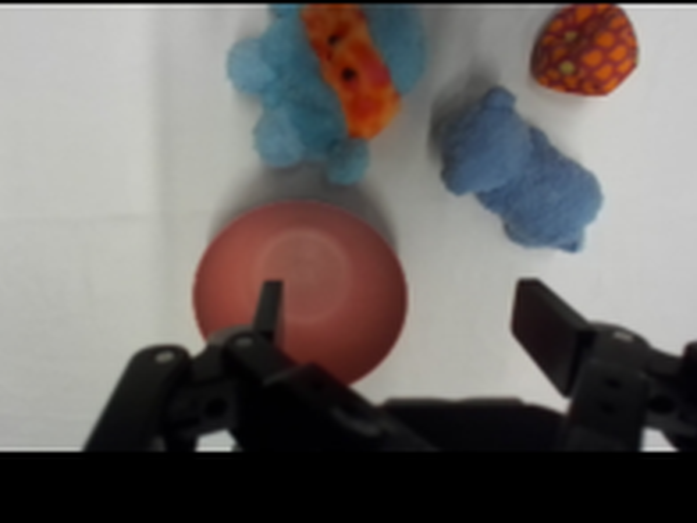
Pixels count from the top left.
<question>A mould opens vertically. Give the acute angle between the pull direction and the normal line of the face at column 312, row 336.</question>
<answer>36 degrees.</answer>
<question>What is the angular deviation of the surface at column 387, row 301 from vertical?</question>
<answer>30 degrees.</answer>
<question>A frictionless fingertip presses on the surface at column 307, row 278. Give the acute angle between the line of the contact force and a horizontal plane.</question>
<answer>89 degrees.</answer>
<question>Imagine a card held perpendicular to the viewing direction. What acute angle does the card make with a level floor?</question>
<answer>22 degrees.</answer>
